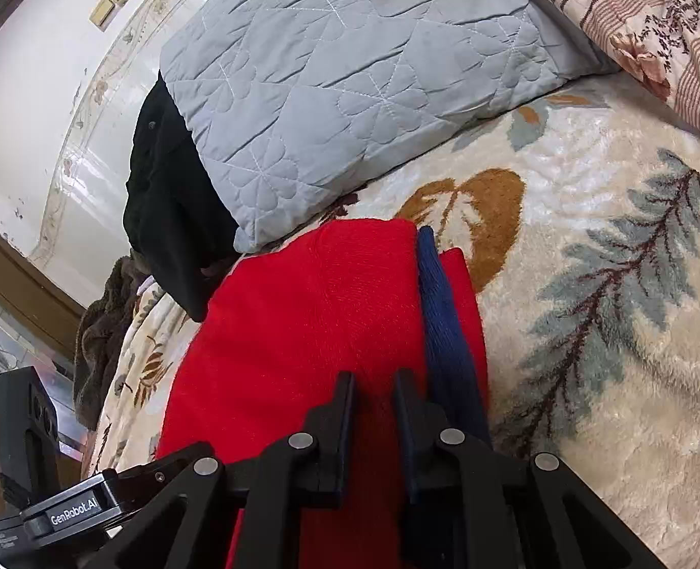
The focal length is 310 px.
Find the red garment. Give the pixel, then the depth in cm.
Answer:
[303, 336], 15.0 cm

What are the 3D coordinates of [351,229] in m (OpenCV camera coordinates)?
(0.001, -0.030, 0.171)

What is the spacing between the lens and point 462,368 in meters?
0.116

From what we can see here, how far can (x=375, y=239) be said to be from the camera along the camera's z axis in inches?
6.23

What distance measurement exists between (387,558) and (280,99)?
1.130ft

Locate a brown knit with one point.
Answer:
(100, 326)

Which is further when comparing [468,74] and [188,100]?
[188,100]

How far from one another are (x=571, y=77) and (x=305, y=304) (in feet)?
1.033

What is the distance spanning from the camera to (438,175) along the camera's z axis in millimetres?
238

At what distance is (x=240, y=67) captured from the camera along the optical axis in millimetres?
266

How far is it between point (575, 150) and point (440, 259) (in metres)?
0.129

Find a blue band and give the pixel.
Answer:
[441,317]

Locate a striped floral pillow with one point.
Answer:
(670,26)

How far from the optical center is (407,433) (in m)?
0.079

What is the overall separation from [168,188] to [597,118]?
0.458m

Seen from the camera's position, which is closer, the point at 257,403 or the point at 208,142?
the point at 257,403

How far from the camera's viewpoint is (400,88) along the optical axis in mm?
236

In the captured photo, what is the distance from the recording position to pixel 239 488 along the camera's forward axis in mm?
64

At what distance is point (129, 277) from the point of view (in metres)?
0.625

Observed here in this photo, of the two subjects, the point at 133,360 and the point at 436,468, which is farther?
the point at 133,360

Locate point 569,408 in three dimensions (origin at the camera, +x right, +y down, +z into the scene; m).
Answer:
(0.085, 0.048, 0.093)
